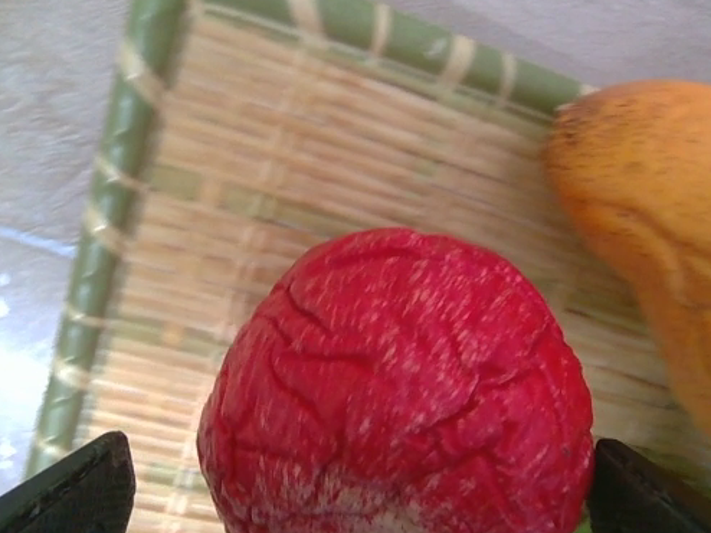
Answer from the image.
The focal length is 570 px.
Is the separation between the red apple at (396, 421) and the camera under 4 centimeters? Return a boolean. False
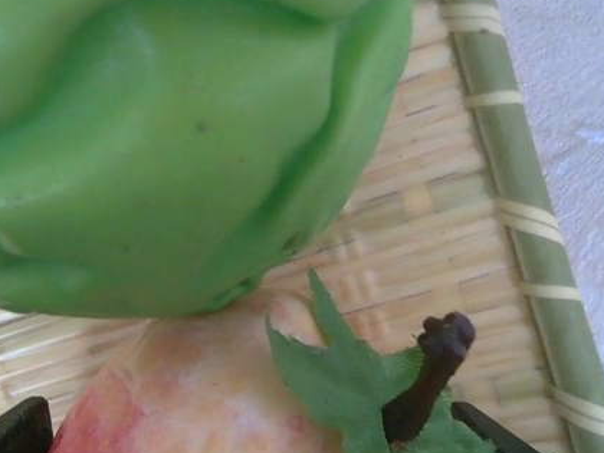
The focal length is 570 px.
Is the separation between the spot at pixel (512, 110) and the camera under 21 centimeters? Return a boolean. True
